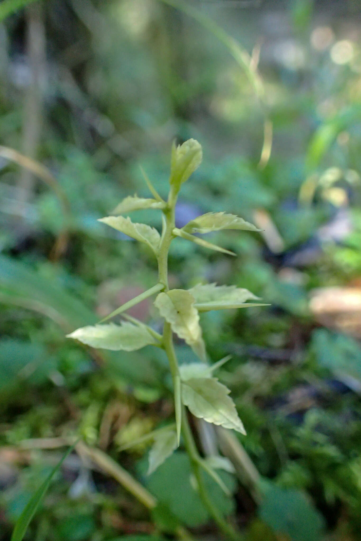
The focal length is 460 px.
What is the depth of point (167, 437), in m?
0.136
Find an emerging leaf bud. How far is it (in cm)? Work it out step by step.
Position in the image: (184, 161)
Edge pixels: (173, 185), (194, 139)
Size in pixels = sqrt((194 - 173)**2 + (185 - 139)**2) = 51 px
Physical size ~ 1.2 cm
Distance from the camera = focal length * physical size / size in pixels = 460 * 1.2 / 51 = 10.8 cm
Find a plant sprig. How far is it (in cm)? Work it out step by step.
Position in the image: (178, 323)
Edge pixels: (172, 147), (229, 536)
Size in pixels = sqrt((229 - 172)**2 + (536 - 147)**2) = 393 px
Physical size ~ 10.1 cm
Distance from the camera = focal length * physical size / size in pixels = 460 * 10.1 / 393 = 11.8 cm
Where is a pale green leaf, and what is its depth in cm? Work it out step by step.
Position in the image: (115, 336)
Edge pixels: (66, 335), (158, 342)
Size in pixels = sqrt((158 - 66)**2 + (342 - 335)**2) = 92 px
Physical size ~ 2.5 cm
Distance from the camera = focal length * physical size / size in pixels = 460 * 2.5 / 92 = 12.5 cm
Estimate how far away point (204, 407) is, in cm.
11.8
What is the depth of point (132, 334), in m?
0.128
